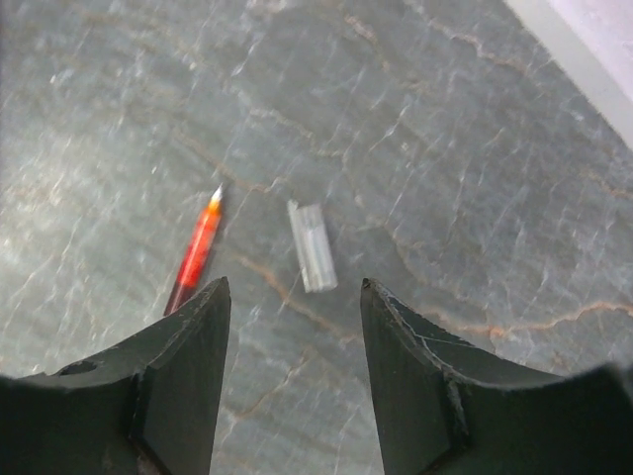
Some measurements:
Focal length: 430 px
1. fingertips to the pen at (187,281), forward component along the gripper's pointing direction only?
2.5 cm
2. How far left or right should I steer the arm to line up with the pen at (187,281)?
Left: 4.9 cm
